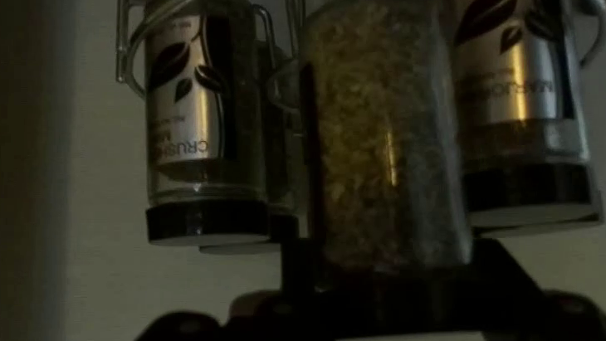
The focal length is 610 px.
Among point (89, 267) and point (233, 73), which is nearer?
point (233, 73)

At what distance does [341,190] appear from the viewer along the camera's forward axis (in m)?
0.154

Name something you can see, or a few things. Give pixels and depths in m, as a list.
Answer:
- spice bottle (385,133): 0.155 m

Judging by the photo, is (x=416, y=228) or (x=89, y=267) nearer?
(x=416, y=228)

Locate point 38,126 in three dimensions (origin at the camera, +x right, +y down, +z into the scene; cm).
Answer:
(-13.4, -2.2, 30.5)

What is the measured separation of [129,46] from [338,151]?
9.7cm

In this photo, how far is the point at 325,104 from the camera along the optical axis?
161 millimetres

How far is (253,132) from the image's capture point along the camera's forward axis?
0.722 feet

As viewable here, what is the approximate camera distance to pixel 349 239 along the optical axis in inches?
5.94

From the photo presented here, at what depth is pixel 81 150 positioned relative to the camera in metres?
0.306

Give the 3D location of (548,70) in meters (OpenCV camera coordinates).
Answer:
(0.073, -0.030, 0.185)

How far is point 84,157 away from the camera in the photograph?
306 mm

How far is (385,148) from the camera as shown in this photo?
0.506ft

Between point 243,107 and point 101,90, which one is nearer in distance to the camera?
point 243,107

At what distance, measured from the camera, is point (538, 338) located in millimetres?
123

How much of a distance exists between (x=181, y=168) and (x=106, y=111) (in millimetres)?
125

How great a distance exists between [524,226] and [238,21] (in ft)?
0.411
